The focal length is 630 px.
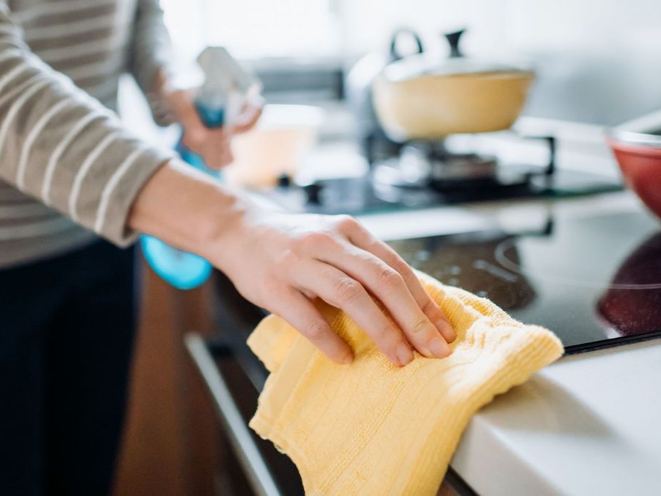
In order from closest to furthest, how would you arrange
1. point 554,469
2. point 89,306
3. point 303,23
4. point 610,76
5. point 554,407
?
point 554,469, point 554,407, point 89,306, point 610,76, point 303,23

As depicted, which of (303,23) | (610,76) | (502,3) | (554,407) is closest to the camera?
(554,407)

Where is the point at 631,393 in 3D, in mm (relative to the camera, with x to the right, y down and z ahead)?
(163, 79, 347)

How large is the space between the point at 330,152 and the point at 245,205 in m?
1.01

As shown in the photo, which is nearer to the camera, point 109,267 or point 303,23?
point 109,267

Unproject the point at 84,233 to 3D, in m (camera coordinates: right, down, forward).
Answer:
(-0.31, -0.02, 0.79)

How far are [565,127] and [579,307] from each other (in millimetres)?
751

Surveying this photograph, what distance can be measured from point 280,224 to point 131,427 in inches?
37.7

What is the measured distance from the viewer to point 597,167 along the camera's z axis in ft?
3.42

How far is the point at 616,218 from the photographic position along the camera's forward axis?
2.54ft

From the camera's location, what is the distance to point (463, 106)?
84 centimetres

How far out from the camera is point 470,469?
33 cm

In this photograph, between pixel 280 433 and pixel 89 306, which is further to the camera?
pixel 89 306

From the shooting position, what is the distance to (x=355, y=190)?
3.11 feet

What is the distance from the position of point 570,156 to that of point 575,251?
51cm

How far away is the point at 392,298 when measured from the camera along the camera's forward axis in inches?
15.3

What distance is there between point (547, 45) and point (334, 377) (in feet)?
3.09

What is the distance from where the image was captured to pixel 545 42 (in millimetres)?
1151

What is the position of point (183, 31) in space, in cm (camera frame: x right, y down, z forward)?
(-39, -57, 166)

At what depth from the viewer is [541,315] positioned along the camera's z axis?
1.55 feet

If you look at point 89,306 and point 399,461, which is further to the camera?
point 89,306

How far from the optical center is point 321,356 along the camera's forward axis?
42 cm

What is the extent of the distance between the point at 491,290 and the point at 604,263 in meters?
0.15
